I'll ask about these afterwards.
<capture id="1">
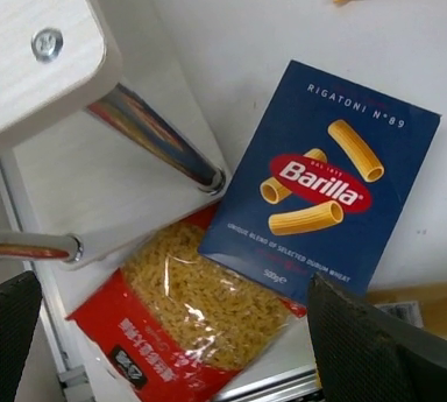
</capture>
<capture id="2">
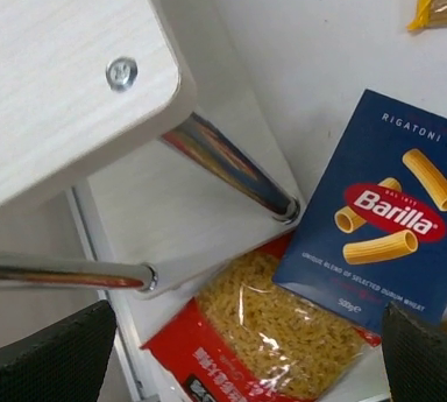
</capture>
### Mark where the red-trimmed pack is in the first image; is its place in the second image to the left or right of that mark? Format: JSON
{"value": "right"}

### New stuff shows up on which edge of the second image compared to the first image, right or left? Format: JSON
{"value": "left"}

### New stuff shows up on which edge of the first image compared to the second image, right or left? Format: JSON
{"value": "right"}

